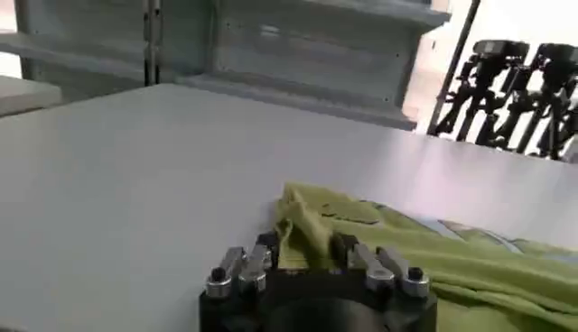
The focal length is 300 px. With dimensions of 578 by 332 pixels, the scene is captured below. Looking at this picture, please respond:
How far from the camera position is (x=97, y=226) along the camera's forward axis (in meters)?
0.19

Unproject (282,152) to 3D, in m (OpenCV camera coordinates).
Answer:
(-0.009, -0.020, 0.347)

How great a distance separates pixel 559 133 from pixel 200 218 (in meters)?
1.53

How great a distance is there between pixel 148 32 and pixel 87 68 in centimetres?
70.2

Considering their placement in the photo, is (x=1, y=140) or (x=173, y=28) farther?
(x=173, y=28)

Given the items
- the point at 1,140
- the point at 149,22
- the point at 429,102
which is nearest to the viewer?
the point at 1,140

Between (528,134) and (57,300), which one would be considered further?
(528,134)

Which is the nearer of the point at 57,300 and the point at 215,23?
the point at 57,300

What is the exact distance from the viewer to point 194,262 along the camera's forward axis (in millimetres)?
178

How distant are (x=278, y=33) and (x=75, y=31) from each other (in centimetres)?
97.8

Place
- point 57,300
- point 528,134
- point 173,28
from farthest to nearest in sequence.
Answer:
point 528,134 > point 173,28 > point 57,300

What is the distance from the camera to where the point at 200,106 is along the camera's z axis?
1.510 ft

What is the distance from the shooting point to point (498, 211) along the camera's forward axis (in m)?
0.30

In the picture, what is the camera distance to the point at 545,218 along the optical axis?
0.30 metres

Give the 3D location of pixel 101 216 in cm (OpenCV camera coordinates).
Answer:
(-12.8, 3.2, 20.1)

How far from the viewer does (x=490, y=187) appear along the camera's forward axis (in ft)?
1.15

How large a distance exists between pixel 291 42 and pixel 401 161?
3.688 ft

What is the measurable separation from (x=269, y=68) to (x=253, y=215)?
4.163 feet

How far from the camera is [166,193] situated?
23.8 centimetres

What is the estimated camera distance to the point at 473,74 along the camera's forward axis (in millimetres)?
1143

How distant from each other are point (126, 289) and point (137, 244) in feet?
0.12

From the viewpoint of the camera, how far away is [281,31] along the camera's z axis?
4.352ft

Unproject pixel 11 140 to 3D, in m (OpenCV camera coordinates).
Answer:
(-0.260, -0.028, 0.276)
